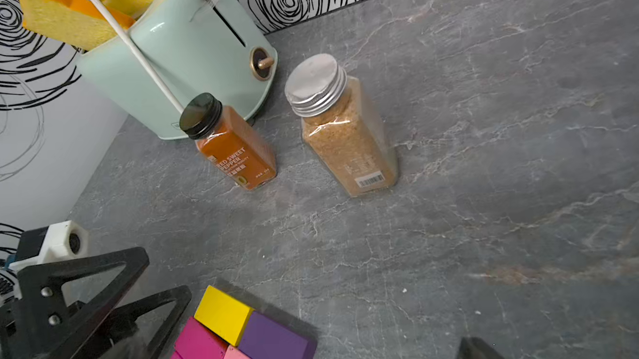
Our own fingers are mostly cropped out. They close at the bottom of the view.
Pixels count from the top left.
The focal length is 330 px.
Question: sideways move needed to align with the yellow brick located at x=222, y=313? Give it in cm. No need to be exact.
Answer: left by 7 centimeters

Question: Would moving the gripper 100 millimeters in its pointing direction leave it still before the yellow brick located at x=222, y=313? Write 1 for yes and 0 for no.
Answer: 1

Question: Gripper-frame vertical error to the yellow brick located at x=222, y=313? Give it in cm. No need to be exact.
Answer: down by 15 centimeters

